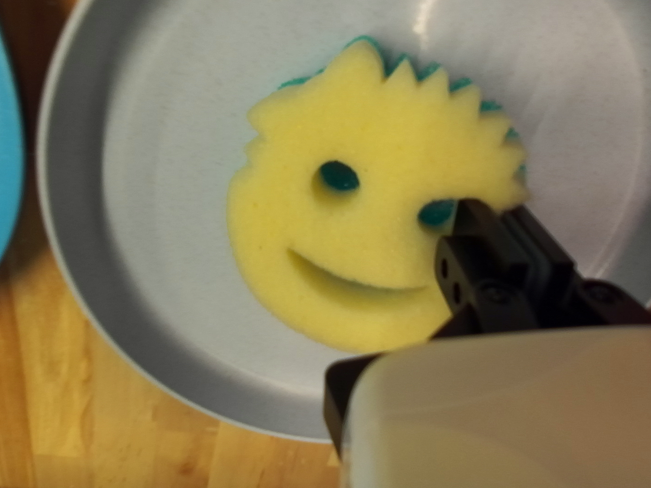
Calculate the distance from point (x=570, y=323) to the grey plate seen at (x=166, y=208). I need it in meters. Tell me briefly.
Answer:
Estimated: 0.149 m.
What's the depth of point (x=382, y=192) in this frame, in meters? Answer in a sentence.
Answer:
It's roughly 0.155 m from the lens.
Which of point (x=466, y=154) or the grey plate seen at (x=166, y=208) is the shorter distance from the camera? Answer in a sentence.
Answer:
That's point (x=466, y=154).
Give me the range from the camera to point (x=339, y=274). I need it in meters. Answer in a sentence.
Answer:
It's about 0.167 m away.
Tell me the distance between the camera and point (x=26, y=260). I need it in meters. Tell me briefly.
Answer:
Somewhere near 0.204 m.
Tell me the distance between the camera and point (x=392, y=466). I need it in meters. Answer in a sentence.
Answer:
Point (x=392, y=466) sits about 0.064 m away.
